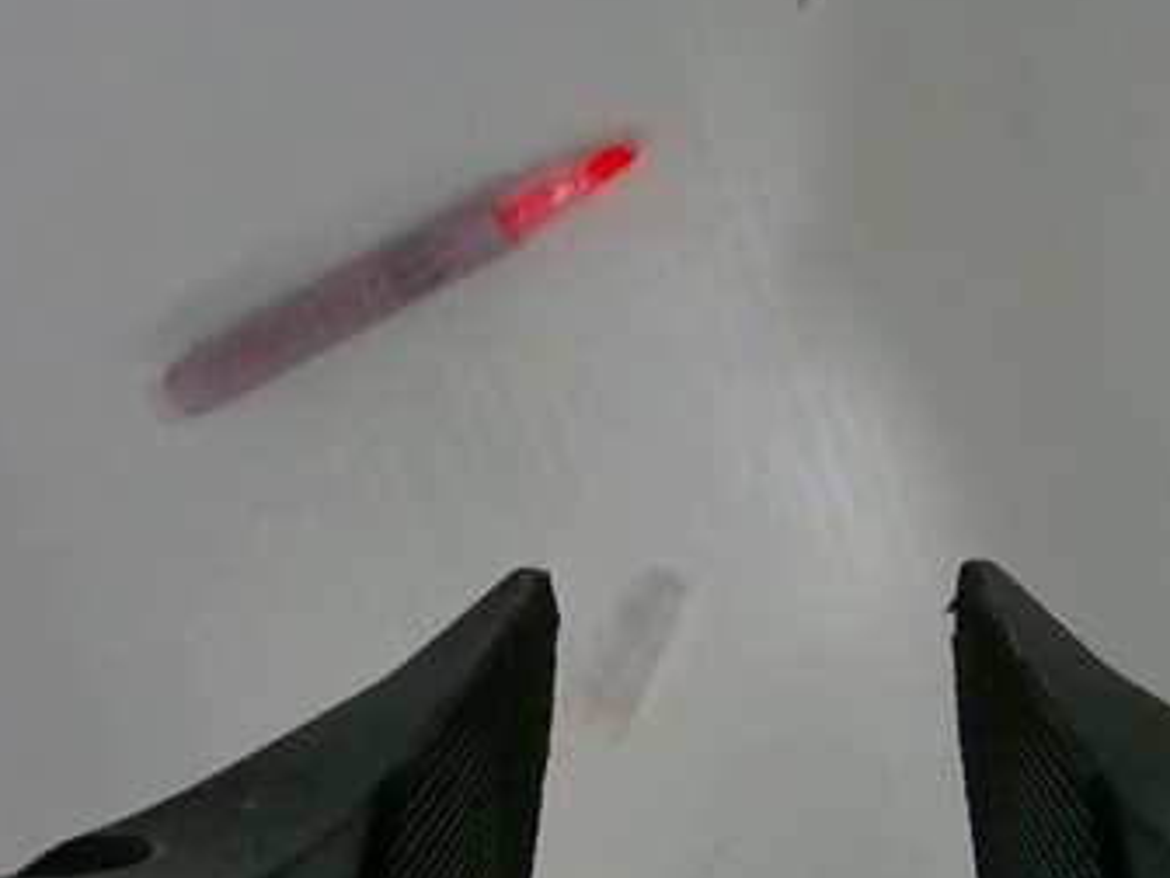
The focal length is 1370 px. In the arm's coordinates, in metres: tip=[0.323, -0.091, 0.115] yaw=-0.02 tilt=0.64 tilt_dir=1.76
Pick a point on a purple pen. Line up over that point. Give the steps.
Purple pen: at (475, 235)
Where the gripper would land: (840, 384)
Gap right in the image ≈ -0.064 m
Gap up in the image ≈ 0.028 m
Image right, in the arm's axes = (cos(yaw), sin(yaw)) = (cos(-0.02), sin(-0.02)) = (1.000, -0.020)
Image up, in the arm's axes = (-sin(yaw), cos(yaw)) = (0.020, 1.000)
Move = gap right × image right + gap up × image up = -0.064 × (1.000, -0.020) + 0.028 × (0.020, 1.000) = (-0.063, 0.029) m
Goal = tip + move = (0.323, -0.091) + (-0.063, 0.029) = (0.260, -0.062) m
Length of the move = √((-0.063)² + 0.029²) = 0.069 m
Lined up already (within 0.02 m)? 0.069 ≥ 0.02, so no
